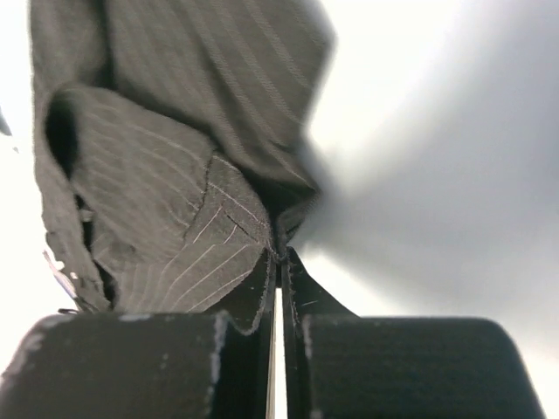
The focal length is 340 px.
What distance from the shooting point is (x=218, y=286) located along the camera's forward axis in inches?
8.05

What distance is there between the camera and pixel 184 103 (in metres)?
0.17

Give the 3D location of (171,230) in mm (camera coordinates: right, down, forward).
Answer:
(-71, 16, 219)

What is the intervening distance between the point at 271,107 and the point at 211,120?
1.39 inches

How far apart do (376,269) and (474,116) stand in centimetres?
7.2

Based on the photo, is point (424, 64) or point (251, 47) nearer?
point (424, 64)

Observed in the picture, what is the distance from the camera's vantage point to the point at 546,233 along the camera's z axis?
98 millimetres

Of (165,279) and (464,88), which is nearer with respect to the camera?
(464,88)

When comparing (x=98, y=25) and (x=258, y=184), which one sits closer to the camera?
(x=258, y=184)

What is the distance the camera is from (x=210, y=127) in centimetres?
16.4

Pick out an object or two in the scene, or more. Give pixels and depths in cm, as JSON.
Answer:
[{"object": "shirt", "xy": [175, 219], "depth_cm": 21.1}]

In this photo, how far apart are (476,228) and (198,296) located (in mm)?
173

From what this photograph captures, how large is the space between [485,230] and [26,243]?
39.25 inches

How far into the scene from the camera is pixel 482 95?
9.6 cm

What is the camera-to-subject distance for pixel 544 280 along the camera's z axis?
0.334ft

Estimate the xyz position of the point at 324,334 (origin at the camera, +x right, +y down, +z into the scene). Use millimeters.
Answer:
(4, 13, 33)

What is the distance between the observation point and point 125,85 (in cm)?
20.5

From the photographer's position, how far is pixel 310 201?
0.478ft
